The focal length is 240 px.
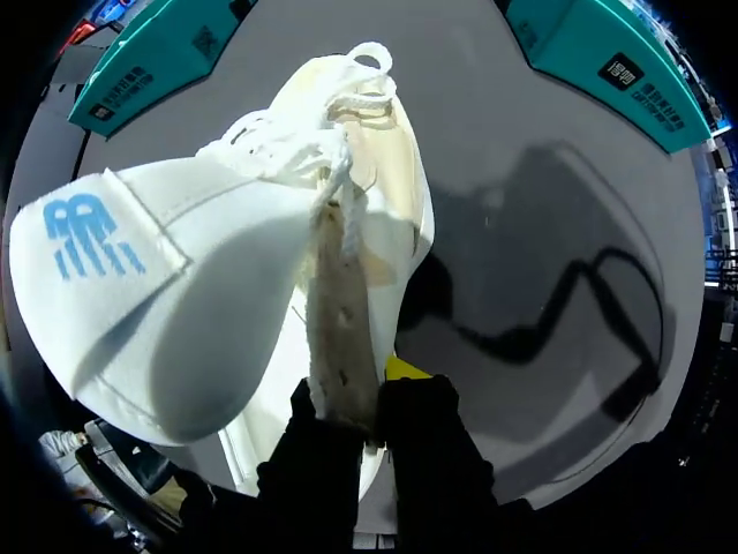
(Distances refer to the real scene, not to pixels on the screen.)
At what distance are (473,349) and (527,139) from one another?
19.2 cm

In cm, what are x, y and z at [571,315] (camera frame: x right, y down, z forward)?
(18.1, 4.6, 16.8)

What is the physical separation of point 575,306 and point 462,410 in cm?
14.1

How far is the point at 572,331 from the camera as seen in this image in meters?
0.168

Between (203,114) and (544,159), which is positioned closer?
(544,159)

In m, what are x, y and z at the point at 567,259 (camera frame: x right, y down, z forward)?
(0.172, -0.006, 0.168)

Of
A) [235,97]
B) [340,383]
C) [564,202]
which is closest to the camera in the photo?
[340,383]

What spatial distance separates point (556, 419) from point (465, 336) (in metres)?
0.166

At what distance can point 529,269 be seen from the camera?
0.172m

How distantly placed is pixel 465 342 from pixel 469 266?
0.060m

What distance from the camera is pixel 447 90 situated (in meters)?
0.175

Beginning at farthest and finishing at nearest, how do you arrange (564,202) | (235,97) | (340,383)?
(235,97)
(564,202)
(340,383)

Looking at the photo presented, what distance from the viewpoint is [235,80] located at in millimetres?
191

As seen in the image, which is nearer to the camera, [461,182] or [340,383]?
[340,383]

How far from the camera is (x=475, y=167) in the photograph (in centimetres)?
17.5

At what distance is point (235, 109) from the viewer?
0.190 meters

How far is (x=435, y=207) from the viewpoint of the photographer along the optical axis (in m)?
0.177

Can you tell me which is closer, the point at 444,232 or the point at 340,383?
the point at 340,383

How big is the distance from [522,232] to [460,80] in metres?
0.155

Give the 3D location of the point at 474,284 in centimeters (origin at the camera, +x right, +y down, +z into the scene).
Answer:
(7.6, 1.5, 17.6)

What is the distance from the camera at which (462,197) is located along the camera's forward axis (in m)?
0.176

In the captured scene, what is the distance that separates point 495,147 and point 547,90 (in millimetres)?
127

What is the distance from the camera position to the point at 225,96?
7.54 inches
